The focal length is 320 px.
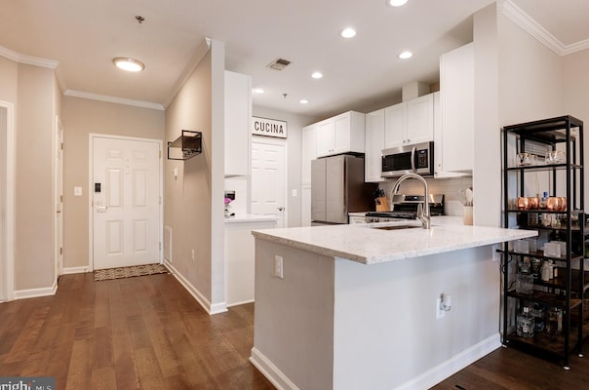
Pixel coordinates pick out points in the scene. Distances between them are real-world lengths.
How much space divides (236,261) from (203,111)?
1571mm

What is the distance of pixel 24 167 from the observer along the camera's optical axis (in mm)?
3510

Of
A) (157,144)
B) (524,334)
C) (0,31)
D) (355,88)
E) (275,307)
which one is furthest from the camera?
(157,144)

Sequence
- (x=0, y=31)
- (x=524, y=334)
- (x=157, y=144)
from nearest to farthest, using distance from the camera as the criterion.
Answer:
(x=524, y=334) < (x=0, y=31) < (x=157, y=144)

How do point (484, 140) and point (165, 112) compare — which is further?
point (165, 112)

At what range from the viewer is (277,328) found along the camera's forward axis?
6.18ft

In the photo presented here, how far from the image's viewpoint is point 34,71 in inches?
139

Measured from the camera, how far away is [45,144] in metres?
3.62

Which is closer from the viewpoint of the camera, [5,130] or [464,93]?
[464,93]

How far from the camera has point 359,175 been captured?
15.9 feet

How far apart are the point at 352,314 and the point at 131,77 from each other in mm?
3906

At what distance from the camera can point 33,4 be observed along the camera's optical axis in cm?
248

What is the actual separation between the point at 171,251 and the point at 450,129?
12.9 ft

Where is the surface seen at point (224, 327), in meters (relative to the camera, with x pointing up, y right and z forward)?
(-1.11, -0.59, 2.73)

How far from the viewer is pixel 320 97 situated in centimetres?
474

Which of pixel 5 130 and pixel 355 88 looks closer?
pixel 5 130

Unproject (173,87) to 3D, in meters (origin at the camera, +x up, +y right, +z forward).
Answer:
(1.44, -1.62, 4.30)

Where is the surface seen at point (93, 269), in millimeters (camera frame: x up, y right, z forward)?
(-1085, -2928, 4730)

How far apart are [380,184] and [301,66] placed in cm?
224

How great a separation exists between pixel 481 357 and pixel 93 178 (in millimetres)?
5117

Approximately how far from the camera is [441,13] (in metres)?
2.52

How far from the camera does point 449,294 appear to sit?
78.7 inches

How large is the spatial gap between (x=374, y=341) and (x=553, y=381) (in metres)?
1.24
